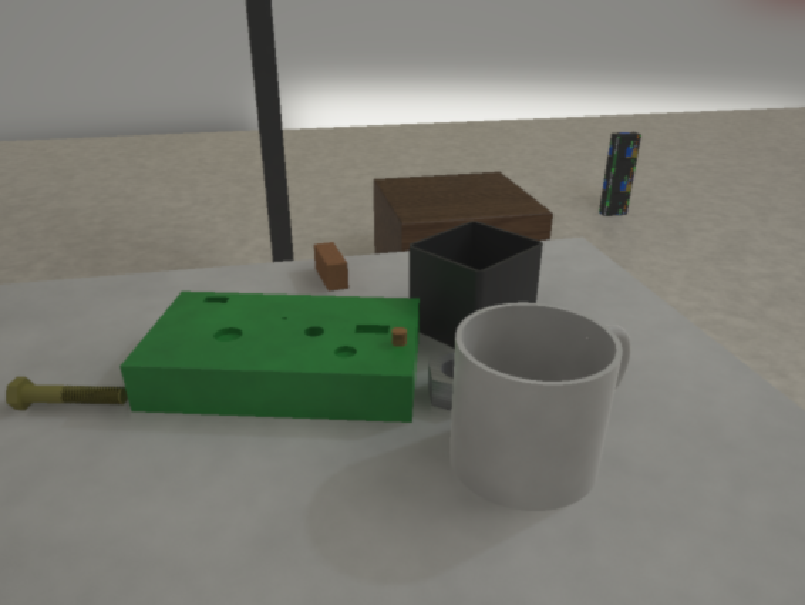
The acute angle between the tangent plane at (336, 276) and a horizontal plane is 90°.
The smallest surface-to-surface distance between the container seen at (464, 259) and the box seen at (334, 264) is 8.3 centimeters.
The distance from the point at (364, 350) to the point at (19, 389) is 22.0 centimeters.
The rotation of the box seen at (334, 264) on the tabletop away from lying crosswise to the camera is 71°.
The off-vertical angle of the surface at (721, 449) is 90°.
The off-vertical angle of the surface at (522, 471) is 0°.
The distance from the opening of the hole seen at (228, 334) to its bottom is 0.5 centimeters.
